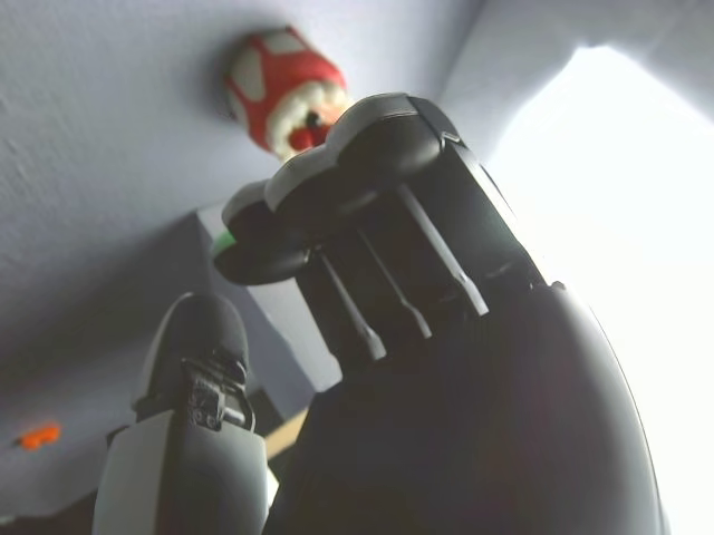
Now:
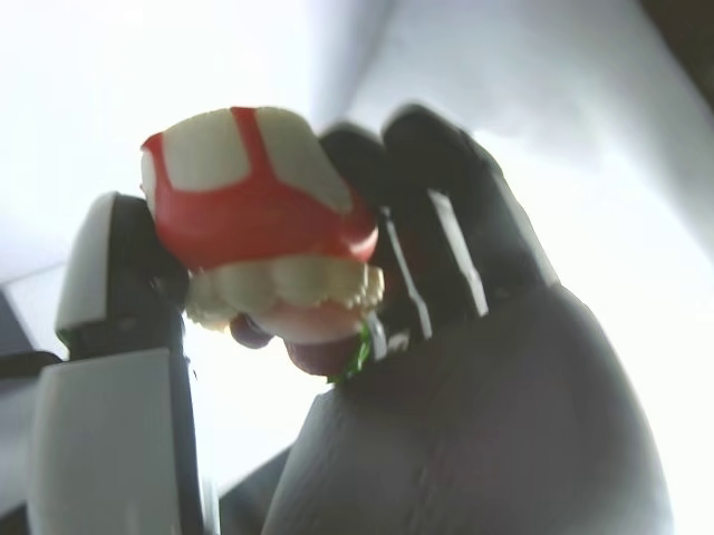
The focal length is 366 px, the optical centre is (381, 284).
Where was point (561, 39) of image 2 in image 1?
out of view
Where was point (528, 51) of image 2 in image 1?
out of view
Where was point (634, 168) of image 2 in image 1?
out of view
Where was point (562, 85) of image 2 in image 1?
out of view
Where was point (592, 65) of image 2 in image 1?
out of view
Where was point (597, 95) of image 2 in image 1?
out of view
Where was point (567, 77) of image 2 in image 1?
out of view
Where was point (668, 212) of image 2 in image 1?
out of view
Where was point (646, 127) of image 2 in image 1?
out of view
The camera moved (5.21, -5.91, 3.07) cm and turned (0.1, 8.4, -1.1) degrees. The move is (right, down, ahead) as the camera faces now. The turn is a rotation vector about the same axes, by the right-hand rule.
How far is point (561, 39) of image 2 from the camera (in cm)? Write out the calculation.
Match in image 1: out of view, so can't triangulate
Depth by eye ≈ 18.2 cm
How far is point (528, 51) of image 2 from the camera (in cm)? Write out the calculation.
Match in image 1: out of view, so can't triangulate
Depth by eye ≈ 19.2 cm
